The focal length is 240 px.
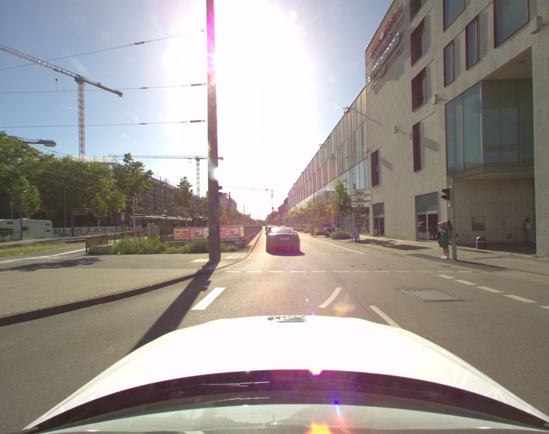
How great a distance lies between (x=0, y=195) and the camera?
48206mm

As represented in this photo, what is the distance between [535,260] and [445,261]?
3.33 metres

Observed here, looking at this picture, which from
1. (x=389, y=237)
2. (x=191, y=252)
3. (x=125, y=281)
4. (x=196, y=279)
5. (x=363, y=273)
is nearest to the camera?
(x=125, y=281)

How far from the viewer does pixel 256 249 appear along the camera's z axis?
14923 millimetres

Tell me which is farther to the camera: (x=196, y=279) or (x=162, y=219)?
(x=162, y=219)

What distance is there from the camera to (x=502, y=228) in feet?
49.5

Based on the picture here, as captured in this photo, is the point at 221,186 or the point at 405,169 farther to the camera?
the point at 405,169

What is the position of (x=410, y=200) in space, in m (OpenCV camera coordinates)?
(11.08, -1.33, 18.95)

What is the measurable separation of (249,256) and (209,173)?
13.7 feet

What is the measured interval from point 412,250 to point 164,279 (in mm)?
13143

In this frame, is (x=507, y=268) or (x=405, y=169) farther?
(x=405, y=169)

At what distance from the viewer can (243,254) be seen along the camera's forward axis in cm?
1224

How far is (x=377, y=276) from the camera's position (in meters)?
6.85

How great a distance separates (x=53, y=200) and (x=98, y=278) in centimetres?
6073

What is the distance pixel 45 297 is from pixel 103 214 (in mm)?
36890

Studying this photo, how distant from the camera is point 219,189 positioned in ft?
34.6

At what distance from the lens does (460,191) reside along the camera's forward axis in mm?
15039

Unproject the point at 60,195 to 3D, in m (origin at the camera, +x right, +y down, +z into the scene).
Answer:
(-50.68, -5.04, 58.93)

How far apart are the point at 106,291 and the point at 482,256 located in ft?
46.5

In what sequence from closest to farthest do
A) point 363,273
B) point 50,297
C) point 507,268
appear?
1. point 50,297
2. point 363,273
3. point 507,268

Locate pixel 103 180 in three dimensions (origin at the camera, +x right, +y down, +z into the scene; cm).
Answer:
(-4355, -918, 6316)

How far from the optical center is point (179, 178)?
25.6 m

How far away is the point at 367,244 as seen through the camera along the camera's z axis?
18.4 m
